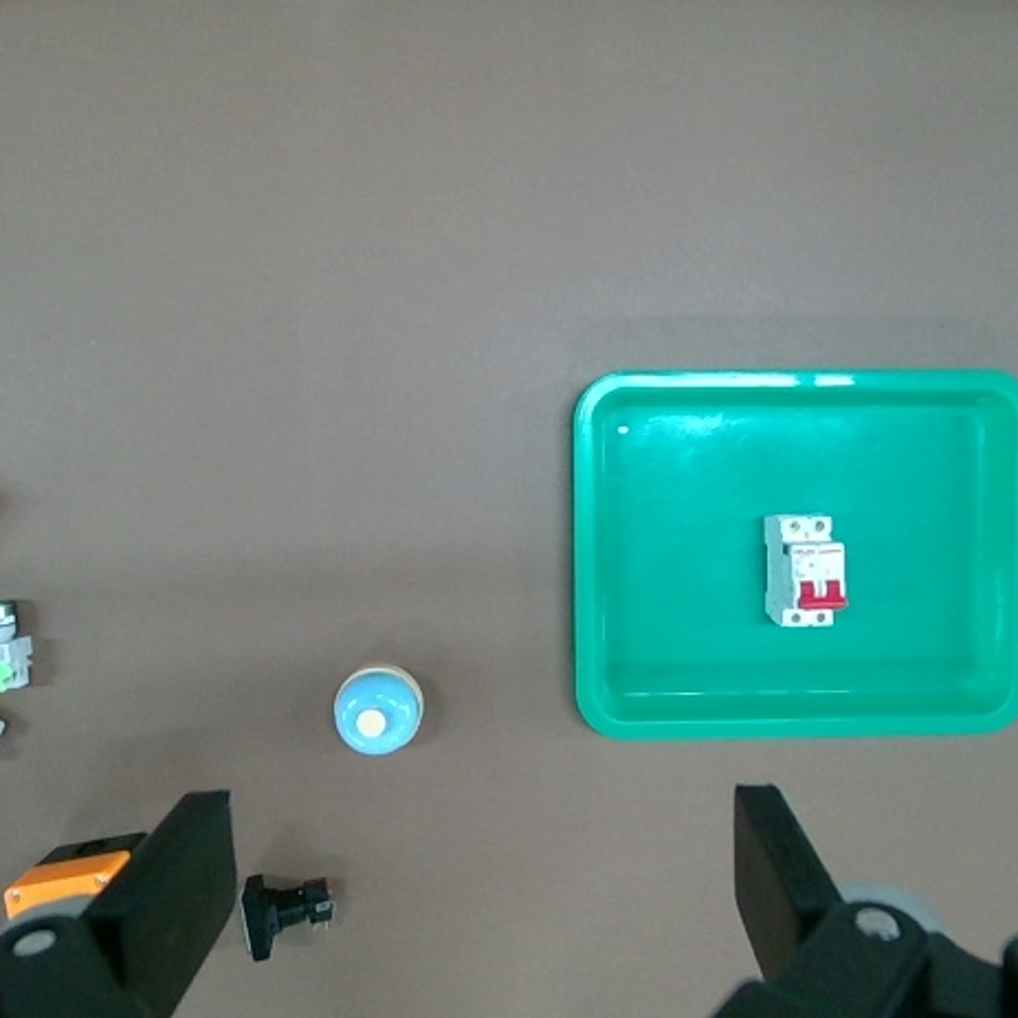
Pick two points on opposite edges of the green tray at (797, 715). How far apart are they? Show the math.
True size ≈ 26.6 cm
Edges: (804, 370), (804, 737)
Size in the image = 737 - 370 = 367 px
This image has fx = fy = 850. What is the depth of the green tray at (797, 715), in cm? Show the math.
Distance = focal length × true size / size in the image = 850 × 26.6 / 367 = 61.6 cm
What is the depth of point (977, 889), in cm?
65.0
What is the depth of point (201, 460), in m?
0.62
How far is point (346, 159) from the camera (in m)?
0.61
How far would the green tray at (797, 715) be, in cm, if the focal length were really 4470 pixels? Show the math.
Distance = focal length × true size / size in the image = 4470 × 26.6 / 367 = 324.0 cm
